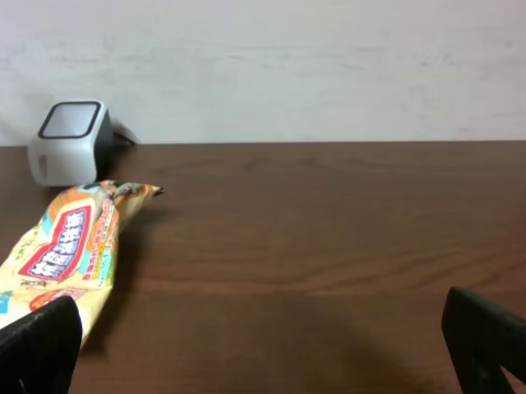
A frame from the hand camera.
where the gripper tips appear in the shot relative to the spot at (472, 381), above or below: above
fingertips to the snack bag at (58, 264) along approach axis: 18.0 centimetres
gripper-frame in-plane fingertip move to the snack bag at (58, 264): 17.0 centimetres to the left, 10.9 centimetres down
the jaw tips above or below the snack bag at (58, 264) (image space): below
